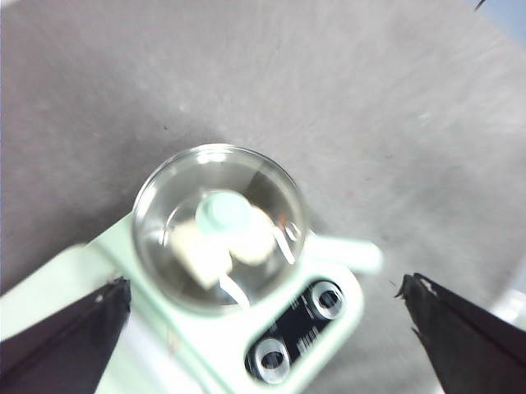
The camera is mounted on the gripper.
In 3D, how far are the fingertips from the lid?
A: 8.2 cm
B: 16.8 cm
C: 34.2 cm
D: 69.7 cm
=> B
